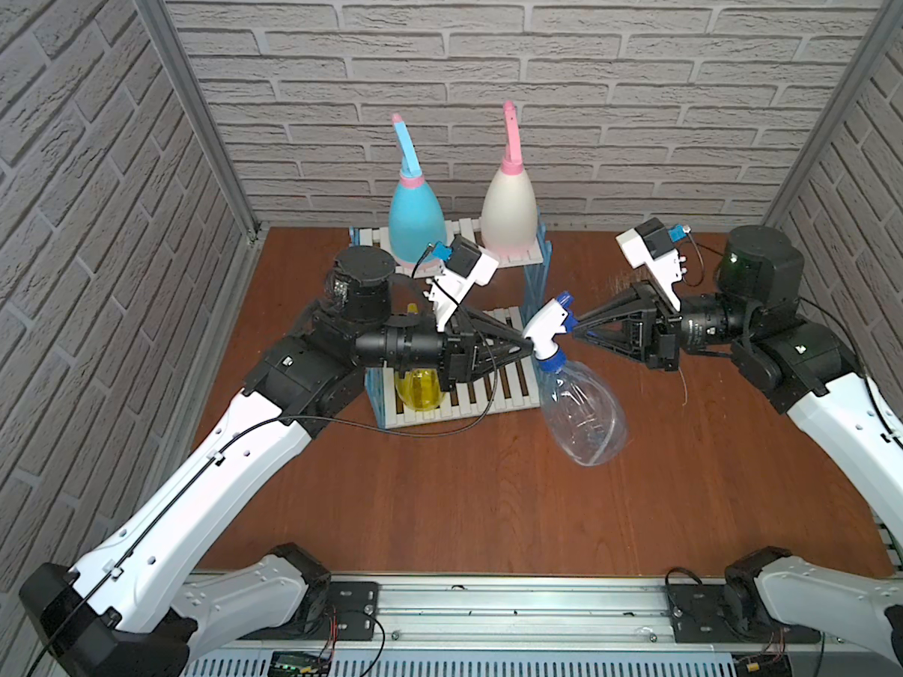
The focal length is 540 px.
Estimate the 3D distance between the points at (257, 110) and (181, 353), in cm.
48.1
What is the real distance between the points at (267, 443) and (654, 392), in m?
0.725
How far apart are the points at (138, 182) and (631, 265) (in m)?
0.780
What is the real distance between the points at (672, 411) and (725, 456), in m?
0.107
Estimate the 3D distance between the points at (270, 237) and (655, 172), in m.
0.866
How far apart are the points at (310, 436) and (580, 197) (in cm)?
87.8
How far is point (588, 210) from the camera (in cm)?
124.0
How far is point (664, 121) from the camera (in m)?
1.060
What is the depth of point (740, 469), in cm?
88.9
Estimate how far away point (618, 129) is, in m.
1.074
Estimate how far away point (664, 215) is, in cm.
126.3
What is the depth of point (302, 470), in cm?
88.0
